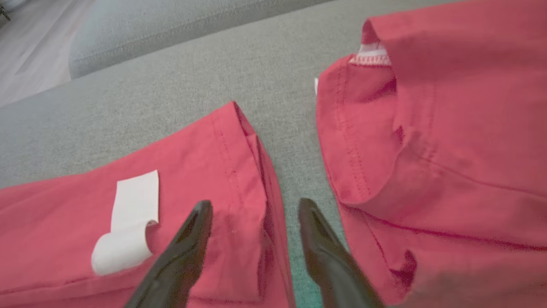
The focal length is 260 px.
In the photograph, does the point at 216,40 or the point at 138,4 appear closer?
the point at 216,40

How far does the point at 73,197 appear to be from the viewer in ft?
0.447

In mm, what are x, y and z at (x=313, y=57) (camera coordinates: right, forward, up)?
(30, 213, 74)

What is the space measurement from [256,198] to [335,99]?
78 mm

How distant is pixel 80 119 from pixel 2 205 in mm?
94

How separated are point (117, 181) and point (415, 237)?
154 mm

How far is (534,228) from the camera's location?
9.7 centimetres

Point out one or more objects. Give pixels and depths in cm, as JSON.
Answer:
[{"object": "white label", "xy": [131, 217], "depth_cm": 12.0}, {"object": "garment", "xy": [22, 229], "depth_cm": 12.7}]

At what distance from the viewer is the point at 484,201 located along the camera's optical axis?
4.16 inches

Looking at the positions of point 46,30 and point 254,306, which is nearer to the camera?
point 254,306

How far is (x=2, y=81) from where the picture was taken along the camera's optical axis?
1.311m

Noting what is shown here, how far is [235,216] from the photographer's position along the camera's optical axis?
115mm

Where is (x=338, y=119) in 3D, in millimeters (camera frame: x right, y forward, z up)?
(36, 151, 19)

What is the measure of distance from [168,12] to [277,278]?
1.472ft

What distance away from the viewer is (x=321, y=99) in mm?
156

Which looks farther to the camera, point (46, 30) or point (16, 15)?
point (16, 15)

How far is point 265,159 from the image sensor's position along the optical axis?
0.458 ft

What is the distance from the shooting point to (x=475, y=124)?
0.386 ft
